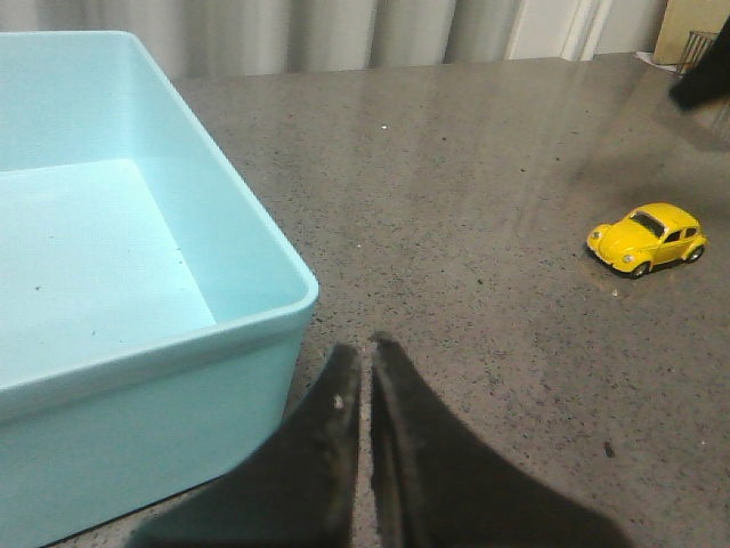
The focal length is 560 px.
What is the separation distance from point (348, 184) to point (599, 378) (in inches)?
9.77

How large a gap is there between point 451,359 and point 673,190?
0.38 meters

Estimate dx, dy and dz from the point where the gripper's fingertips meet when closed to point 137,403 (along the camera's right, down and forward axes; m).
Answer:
(-0.076, 0.018, 0.073)

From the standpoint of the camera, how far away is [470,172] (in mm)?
538

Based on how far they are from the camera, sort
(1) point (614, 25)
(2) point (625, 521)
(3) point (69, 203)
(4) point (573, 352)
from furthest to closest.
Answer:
1. (1) point (614, 25)
2. (3) point (69, 203)
3. (4) point (573, 352)
4. (2) point (625, 521)

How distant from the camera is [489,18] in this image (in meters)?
0.79

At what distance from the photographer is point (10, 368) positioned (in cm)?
27.9

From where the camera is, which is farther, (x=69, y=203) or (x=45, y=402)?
(x=69, y=203)

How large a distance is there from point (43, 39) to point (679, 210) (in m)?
0.47

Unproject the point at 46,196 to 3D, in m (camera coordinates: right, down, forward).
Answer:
(-0.220, -0.037, 0.391)

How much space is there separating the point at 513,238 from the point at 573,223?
71 millimetres

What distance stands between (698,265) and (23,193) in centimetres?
52.0

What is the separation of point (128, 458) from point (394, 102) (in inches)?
20.54

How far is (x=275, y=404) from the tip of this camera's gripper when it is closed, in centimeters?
13.0

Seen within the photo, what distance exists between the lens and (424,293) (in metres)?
0.38

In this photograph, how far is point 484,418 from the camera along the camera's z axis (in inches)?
12.04

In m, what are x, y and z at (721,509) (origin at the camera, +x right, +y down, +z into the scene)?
(0.178, 0.130, 0.284)

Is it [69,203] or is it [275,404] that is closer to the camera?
[275,404]

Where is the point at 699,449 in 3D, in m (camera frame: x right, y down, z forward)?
(0.184, 0.109, 0.313)

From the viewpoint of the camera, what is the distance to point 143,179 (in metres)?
0.42

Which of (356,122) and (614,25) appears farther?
(614,25)

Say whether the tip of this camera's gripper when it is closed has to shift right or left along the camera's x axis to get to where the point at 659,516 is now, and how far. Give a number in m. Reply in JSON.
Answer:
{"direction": "right", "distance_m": 0.143}

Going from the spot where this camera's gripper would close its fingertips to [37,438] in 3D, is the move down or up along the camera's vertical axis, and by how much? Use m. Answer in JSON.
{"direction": "down", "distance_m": 0.025}

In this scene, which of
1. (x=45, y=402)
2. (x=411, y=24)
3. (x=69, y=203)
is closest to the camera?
(x=45, y=402)

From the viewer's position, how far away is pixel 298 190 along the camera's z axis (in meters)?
0.46

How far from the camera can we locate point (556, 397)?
32.6cm

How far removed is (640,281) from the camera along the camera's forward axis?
1.430ft
